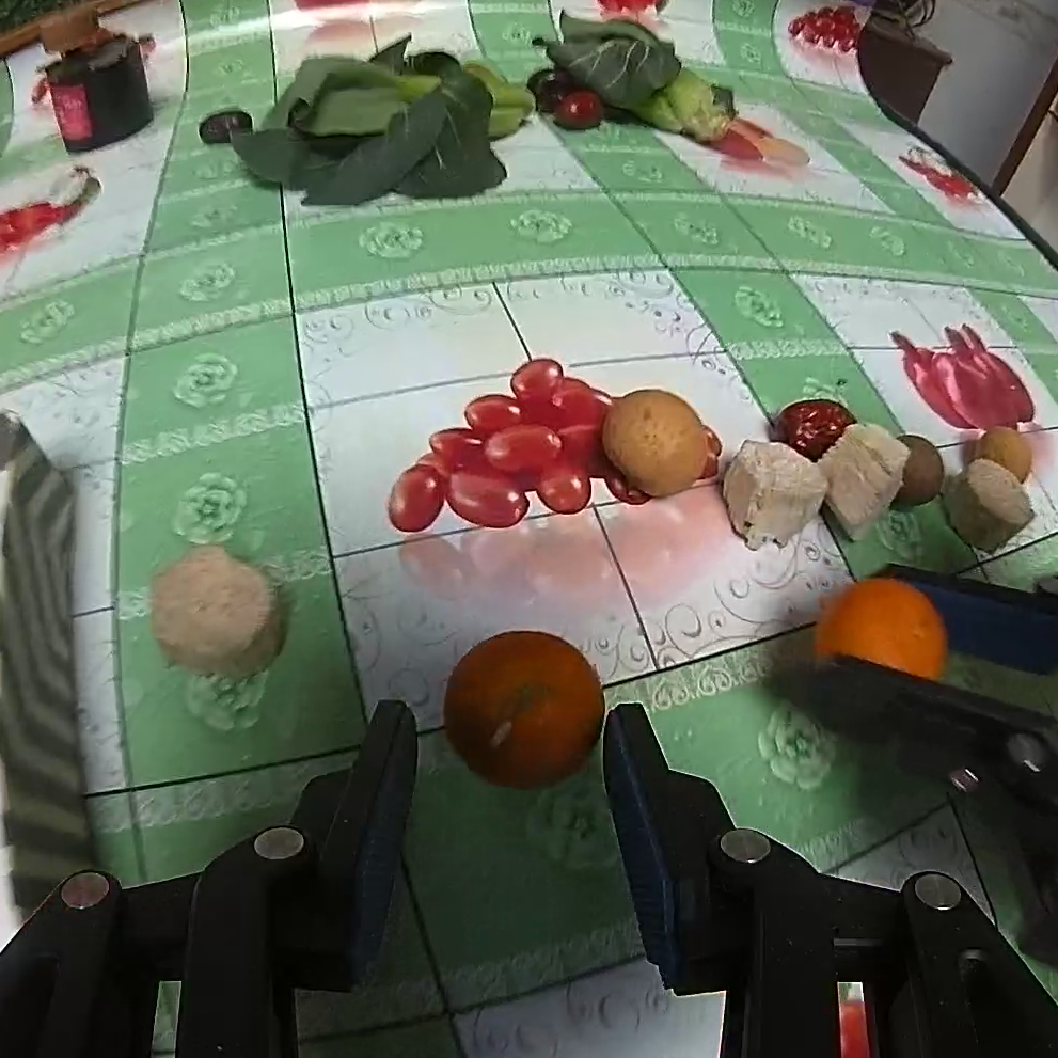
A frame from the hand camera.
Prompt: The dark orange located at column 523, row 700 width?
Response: Approximately 3.0 centimetres

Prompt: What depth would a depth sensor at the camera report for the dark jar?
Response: Approximately 22.7 centimetres

